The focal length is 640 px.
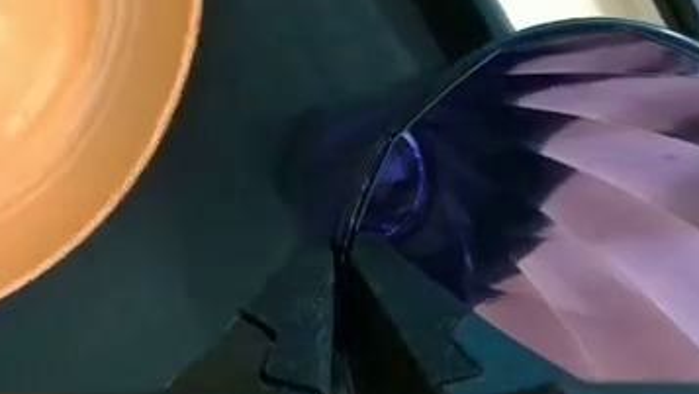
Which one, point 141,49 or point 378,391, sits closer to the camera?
point 378,391

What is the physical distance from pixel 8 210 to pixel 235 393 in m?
0.193

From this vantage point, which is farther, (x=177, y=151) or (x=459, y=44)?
(x=459, y=44)

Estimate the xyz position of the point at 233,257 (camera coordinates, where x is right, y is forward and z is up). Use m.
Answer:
(-0.047, 0.256, -0.024)

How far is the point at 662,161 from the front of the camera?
0.487 ft

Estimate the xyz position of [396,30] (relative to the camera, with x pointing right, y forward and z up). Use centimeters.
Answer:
(1.9, 26.0, 6.8)

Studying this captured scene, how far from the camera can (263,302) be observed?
0.078m

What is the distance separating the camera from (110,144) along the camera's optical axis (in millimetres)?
215

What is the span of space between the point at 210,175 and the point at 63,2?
8.5 centimetres

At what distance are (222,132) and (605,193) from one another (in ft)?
0.474

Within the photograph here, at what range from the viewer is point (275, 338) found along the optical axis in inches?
2.69

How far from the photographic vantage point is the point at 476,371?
2.55 inches

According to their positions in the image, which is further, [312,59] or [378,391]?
[312,59]

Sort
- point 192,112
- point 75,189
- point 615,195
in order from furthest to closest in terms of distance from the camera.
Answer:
point 192,112, point 75,189, point 615,195

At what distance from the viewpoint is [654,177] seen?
0.150 metres

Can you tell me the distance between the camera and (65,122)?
0.221 metres

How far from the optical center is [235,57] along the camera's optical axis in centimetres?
24.3

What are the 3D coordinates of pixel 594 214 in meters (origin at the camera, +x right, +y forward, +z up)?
(0.057, 0.157, -0.004)

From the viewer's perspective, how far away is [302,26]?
0.815ft

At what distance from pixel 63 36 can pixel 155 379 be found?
0.139 metres

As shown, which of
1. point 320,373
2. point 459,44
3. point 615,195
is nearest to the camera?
point 320,373

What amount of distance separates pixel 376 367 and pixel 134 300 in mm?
189

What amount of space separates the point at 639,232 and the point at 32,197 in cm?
18.9
